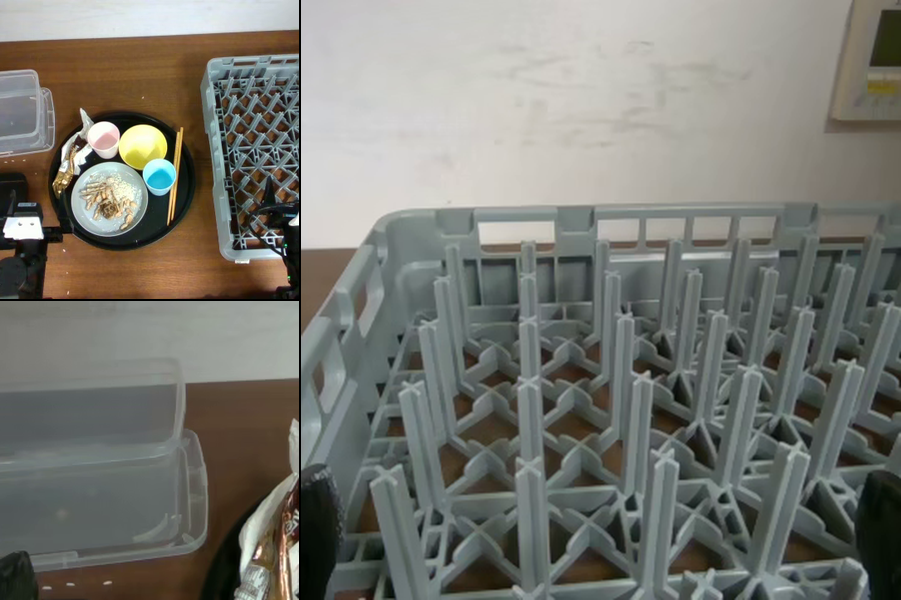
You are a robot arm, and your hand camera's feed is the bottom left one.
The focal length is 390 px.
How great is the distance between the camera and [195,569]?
312mm

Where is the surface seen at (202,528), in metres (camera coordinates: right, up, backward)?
(0.046, -0.067, -0.341)

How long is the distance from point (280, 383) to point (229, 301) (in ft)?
0.478

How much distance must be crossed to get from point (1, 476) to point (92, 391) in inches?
7.49

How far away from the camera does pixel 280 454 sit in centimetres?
42.2

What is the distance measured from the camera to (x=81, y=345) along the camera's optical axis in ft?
2.051

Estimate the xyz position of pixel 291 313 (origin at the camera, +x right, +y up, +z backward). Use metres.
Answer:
(0.208, 0.203, -0.543)

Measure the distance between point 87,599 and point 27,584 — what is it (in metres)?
0.220

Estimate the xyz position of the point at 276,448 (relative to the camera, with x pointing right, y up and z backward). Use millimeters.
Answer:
(147, 2, -435)

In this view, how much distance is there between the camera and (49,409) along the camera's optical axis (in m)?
0.472

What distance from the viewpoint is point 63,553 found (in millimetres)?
345

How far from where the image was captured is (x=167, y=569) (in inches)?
12.45

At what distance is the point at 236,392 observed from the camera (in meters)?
0.575

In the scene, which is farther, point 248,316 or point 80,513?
point 248,316

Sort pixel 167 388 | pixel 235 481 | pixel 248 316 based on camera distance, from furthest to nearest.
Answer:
pixel 248 316, pixel 167 388, pixel 235 481

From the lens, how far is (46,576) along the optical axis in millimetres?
332

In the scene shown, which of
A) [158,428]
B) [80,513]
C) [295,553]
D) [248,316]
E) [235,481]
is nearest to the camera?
[295,553]

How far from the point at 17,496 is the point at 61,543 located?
0.061 m

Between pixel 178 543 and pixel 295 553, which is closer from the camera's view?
pixel 295 553

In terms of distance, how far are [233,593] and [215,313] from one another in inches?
16.61

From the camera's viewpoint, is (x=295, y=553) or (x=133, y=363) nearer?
(x=295, y=553)

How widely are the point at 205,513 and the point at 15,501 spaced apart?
0.155 metres

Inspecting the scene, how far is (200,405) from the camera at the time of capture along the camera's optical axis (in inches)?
21.85
